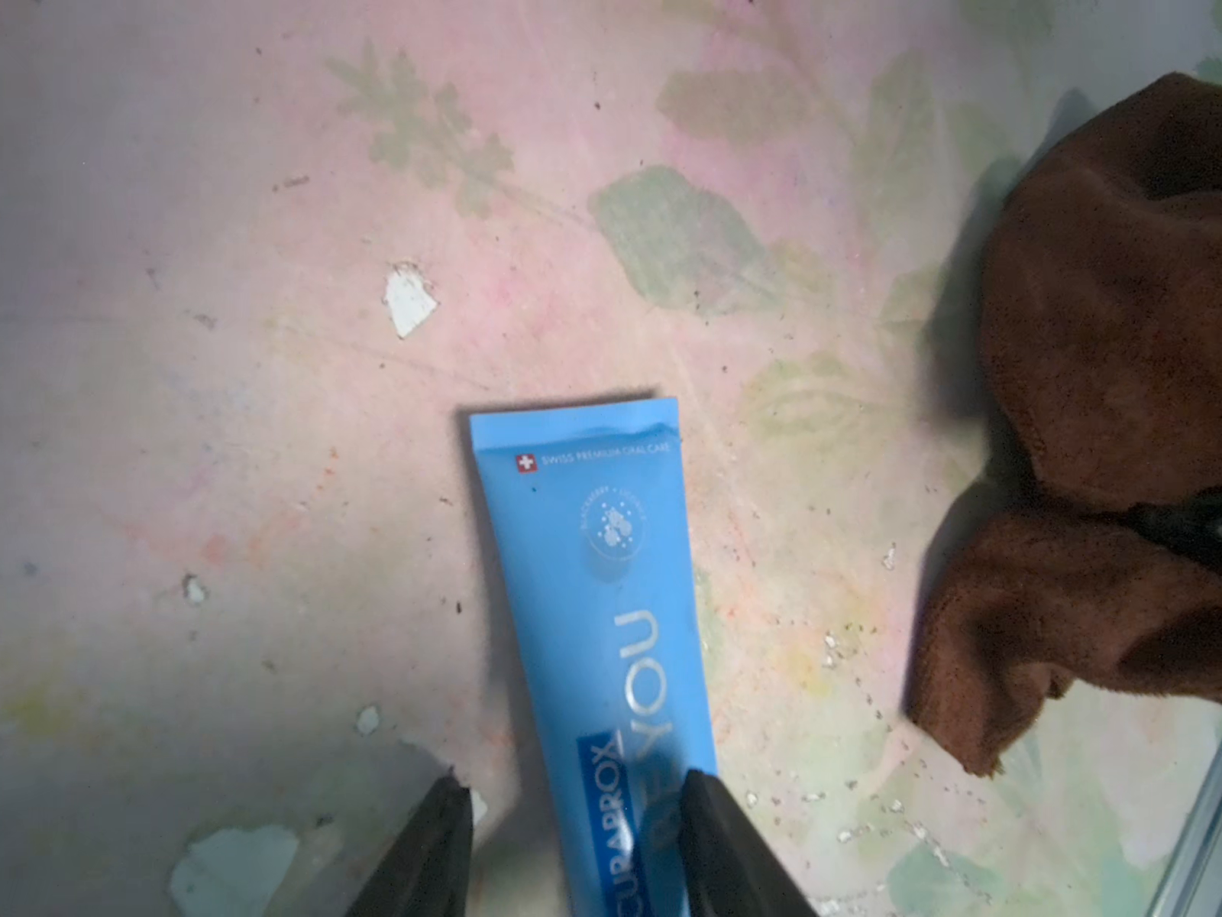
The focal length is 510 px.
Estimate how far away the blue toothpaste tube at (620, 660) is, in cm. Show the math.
Physical size ≈ 3.5 cm
Opposite edges: (526, 671), (699, 652)
Apparent size = √((699 − 526)² + (671 − 652)²) = 174 px
Depth = focal length × physical size / apparent size = 510 × 3.5 / 174 = 10.3 cm
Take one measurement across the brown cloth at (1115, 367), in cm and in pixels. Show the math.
Physical size ≈ 16.7 cm
Opposite edges: (1115, 106), (1115, 689)
Apparent size = 689 − 106 = 583 px
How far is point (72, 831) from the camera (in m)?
0.079
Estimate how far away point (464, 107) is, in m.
0.103
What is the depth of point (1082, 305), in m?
0.133
